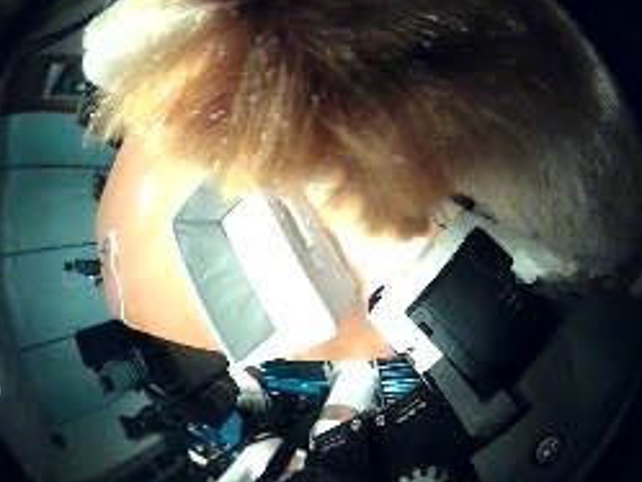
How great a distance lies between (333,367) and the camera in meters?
0.450

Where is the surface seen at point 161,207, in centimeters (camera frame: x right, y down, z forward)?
(-67.6, -15.4, 65.8)

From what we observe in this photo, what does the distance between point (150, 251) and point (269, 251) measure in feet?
2.416

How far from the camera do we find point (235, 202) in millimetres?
452

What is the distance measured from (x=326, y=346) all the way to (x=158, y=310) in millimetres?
873

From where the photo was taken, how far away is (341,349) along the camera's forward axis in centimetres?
40.1

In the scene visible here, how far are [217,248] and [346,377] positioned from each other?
448 mm

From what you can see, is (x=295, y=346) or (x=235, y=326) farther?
(x=235, y=326)

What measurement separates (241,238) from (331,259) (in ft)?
0.840

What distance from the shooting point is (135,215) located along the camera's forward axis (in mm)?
796

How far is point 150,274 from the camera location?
727 millimetres

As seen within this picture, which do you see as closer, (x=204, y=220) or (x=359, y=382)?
(x=359, y=382)

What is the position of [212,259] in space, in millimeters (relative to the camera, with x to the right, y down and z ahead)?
(-251, 40, 406)

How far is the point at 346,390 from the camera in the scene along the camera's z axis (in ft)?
1.170

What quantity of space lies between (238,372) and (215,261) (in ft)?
3.914

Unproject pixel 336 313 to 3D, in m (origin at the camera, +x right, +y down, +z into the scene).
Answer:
(0.022, 0.100, 0.256)

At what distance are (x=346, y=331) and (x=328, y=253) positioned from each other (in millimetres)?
181

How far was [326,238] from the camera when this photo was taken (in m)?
0.397

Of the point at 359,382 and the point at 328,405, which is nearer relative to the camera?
the point at 328,405

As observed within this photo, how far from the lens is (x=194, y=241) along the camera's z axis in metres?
0.385

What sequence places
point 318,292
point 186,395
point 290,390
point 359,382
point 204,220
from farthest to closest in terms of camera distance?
point 186,395 → point 290,390 → point 204,220 → point 359,382 → point 318,292

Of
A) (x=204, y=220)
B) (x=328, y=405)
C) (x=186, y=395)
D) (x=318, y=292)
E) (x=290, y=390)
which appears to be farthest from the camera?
(x=186, y=395)

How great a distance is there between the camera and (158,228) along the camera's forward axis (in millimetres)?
670
